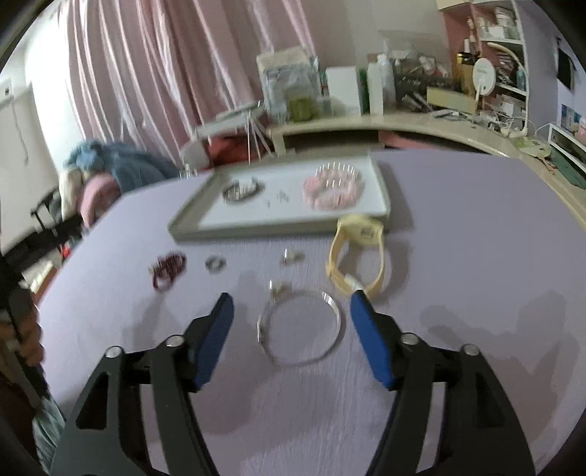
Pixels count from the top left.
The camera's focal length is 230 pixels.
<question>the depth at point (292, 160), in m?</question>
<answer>0.392 metres</answer>
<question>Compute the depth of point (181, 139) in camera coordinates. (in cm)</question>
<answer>105.3 centimetres</answer>
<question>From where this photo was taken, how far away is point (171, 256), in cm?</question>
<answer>28.5 centimetres</answer>
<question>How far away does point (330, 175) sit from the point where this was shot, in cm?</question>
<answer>34.2 centimetres</answer>
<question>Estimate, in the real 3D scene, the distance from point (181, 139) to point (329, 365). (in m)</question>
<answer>1.277 metres</answer>
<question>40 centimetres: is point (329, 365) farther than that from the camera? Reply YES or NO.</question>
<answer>NO</answer>
